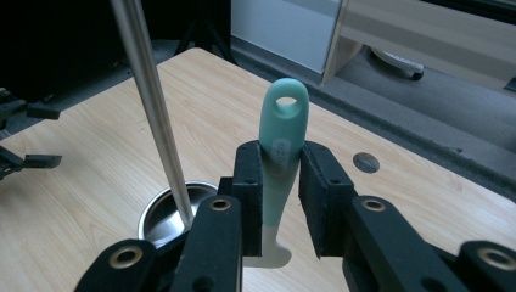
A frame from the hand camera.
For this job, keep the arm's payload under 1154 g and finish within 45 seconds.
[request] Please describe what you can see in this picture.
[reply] Black gripper fingers are around a teal utensil above a light wood-grain table, with a shiny metal rod and a round metal rim to the left.
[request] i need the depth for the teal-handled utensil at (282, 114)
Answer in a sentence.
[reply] The camera depth at the teal-handled utensil at (282, 114) is 3.7 in.
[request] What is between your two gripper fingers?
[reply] The teal utensil
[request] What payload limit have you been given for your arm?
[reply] My arm's payload must stay under 1154 g.
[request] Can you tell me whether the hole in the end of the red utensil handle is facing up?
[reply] The utensil handle with the hole at its upper end is teal, not red.
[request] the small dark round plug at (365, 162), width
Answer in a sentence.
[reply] The width of the small dark round plug at (365, 162) is 1.9 in.
